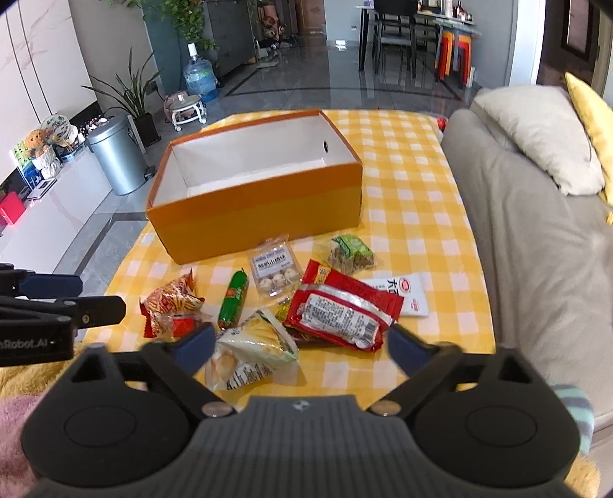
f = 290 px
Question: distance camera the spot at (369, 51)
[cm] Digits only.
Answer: 274.0

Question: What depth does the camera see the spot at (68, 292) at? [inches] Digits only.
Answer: 6.4

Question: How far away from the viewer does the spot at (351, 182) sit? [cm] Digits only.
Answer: 37.5

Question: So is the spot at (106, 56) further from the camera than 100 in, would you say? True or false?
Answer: False.

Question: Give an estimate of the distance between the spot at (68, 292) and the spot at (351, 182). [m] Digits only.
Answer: 0.347

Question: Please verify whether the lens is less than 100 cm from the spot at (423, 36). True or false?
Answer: False.

